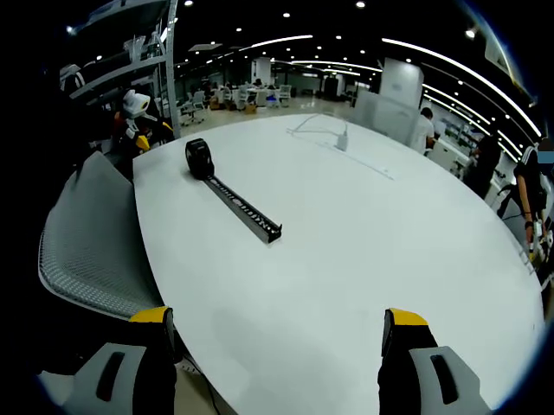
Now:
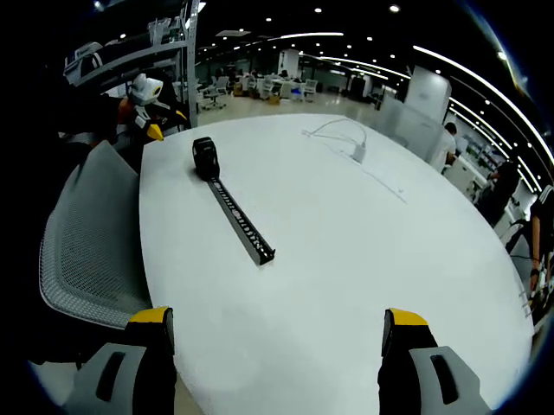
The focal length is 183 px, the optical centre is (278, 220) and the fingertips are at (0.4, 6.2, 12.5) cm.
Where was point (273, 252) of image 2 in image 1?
[279, 228]
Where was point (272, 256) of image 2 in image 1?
[279, 233]
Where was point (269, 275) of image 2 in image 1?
[277, 252]
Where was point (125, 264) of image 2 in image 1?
[128, 258]
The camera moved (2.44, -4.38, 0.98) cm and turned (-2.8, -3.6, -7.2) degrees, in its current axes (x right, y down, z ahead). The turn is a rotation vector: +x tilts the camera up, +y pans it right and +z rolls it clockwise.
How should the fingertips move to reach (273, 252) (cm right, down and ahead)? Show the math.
In image 1: (279, 228)
Lens distortion: small
With the camera's turn undone = (279, 228) rotated by (2.8, 3.6, 7.2) degrees = (290, 220)
Shift in y = 220 - 252 = -32 px
Pixels from centre = 220 - 220 = 0 px
Depth = (focal length * move down - pixels from centre * move ahead) / shift = (183 * (-4.38) - 0 * 0.98) / (-32) = (-801.54 - 0) / (-32) = -801.54 / (-32) = 25.0 cm
Right of the camera = (x - centre x) * depth / focal length = (273 - 278) * 25.0 / 183 = -0.7 cm
Down from the camera = (y - centre y) * depth / focal length = (252 - 220) * 25.0 / 183 = 4.4 cm
From the fingertips = (right, down, depth) - fingertips = (-0.7, 4.4, 25.0) - (0.4, 6.2, 12.5) = (-1.1, -1.8, 12.5) cm
If I closed now, would that point be between the fingertips? no
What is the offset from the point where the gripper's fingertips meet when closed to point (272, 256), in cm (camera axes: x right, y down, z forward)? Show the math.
In image 1: (279, 233)
Lens distortion: small
With the camera's turn undone = (279, 233) rotated by (2.8, 3.6, 7.2) degrees = (289, 225)
Shift in y = 225 - 256 = -31 px
Pixels from centre = 225 - 220 = 5 px
Depth = (focal length * move down - pixels from centre * move ahead) / shift = (183 * (-4.38) - 5 * 0.98) / (-31) = (-801.54 - 4.9) / (-31) = -806.44 / (-31) = 26.0 cm
Right of the camera: about -0.9 cm
Down from the camera: about 5.3 cm
From the fingertips = (right, down, depth) - fingertips = (-0.9, 5.3, 26.0) - (0.4, 6.2, 12.5) = (-1.3, -0.9, 13.5) cm
If I closed now, would that point be between the fingertips? no
